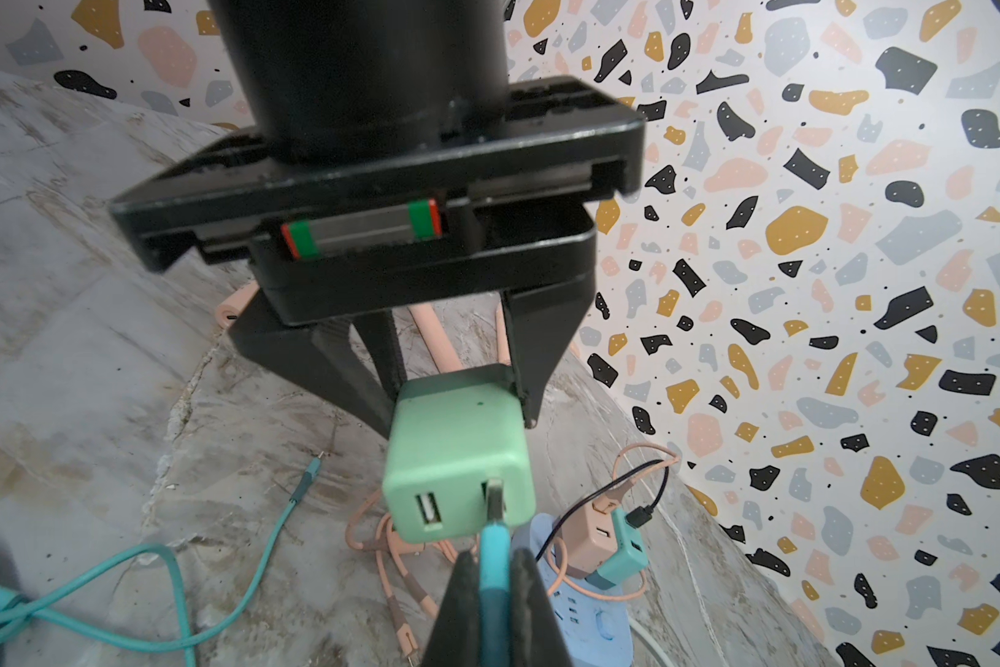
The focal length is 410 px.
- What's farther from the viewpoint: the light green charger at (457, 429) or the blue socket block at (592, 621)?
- the blue socket block
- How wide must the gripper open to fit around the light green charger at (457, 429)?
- roughly 3.8 cm
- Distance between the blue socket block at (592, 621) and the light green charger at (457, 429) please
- roughly 26.7 cm
